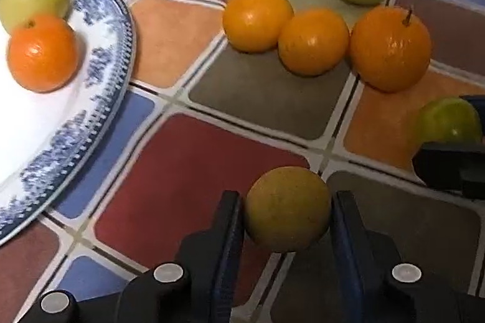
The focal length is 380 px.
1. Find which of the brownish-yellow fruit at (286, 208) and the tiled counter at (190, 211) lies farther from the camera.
The tiled counter.
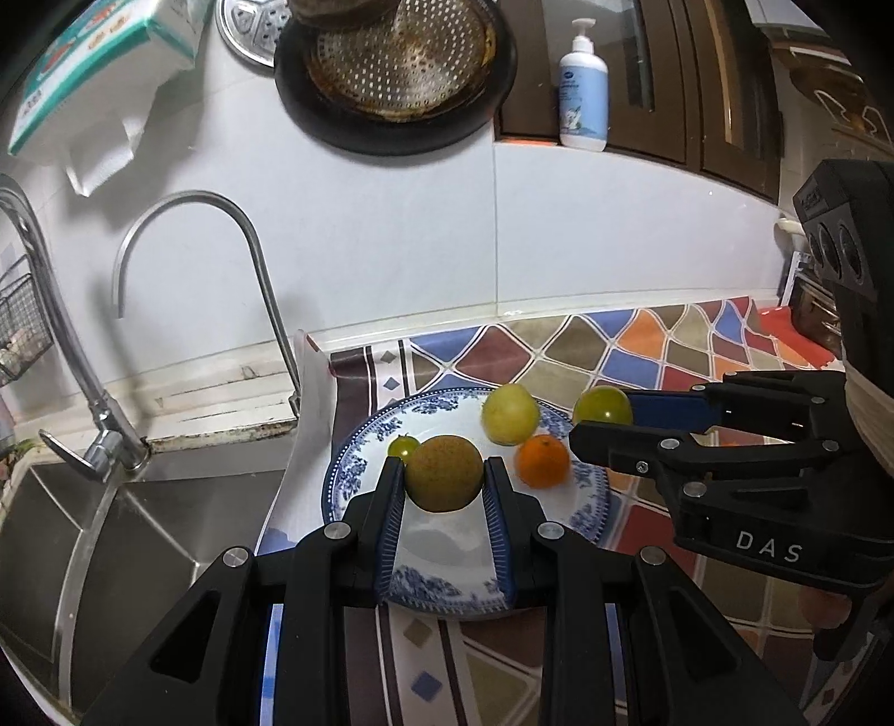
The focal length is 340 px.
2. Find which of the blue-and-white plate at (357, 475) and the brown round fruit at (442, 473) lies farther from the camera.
The blue-and-white plate.
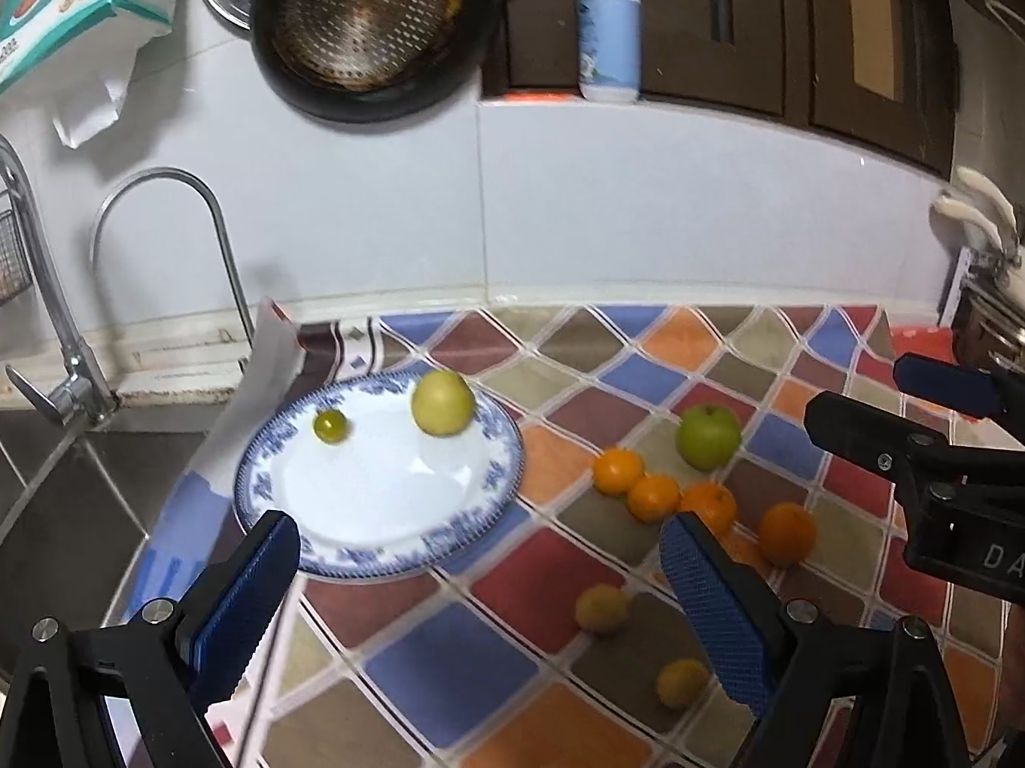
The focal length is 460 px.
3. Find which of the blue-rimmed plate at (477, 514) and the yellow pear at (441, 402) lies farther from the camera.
The yellow pear.
